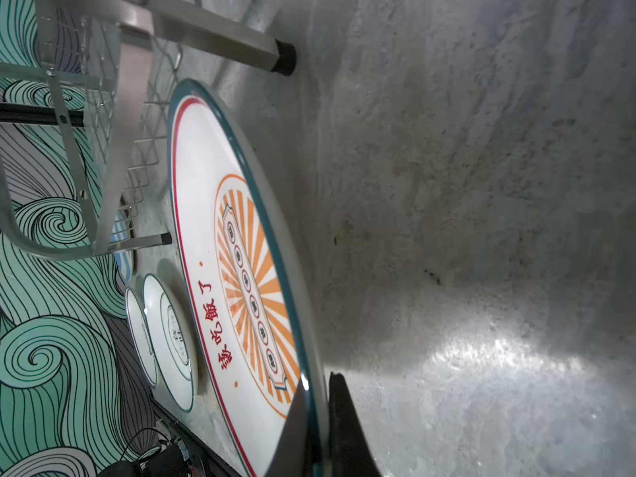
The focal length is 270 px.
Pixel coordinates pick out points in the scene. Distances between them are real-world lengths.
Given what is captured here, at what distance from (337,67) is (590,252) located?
0.423 ft

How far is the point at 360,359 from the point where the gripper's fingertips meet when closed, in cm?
7.9

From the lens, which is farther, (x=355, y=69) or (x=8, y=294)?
(x=8, y=294)

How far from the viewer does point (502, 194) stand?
9.9cm

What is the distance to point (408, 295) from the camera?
0.442 feet

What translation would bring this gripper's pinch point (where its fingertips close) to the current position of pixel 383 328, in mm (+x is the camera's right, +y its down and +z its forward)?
(37, -3, 54)

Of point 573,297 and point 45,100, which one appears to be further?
point 45,100

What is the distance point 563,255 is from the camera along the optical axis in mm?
90

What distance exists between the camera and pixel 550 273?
0.308 ft

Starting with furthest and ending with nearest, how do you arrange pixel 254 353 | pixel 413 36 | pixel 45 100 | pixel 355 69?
pixel 45 100 > pixel 254 353 > pixel 355 69 > pixel 413 36

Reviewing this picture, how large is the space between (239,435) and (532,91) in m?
0.232

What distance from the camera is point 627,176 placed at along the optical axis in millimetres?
77

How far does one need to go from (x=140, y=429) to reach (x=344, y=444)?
91.6cm

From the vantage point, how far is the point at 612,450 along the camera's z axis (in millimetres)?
91

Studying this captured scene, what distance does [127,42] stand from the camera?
111 mm

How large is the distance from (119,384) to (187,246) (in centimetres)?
72.7

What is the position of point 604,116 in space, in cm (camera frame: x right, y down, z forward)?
(8.5, -3.4, 7.8)

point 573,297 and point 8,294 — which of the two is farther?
point 8,294

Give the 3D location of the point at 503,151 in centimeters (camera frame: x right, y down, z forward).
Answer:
(6.8, -3.0, 9.7)

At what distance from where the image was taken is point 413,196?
123 millimetres

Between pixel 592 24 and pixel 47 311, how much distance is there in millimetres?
947

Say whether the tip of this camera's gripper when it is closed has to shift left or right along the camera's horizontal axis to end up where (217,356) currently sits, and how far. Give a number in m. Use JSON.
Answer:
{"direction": "left", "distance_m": 0.079}

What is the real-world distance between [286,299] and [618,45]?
0.114 meters

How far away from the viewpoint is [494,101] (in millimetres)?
96

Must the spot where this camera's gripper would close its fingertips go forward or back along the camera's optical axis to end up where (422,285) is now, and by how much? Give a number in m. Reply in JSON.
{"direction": "forward", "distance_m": 0.033}

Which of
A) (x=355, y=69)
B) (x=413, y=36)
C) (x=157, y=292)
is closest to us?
(x=413, y=36)

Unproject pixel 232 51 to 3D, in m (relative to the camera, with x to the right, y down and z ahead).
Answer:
(-0.044, -0.090, 0.137)
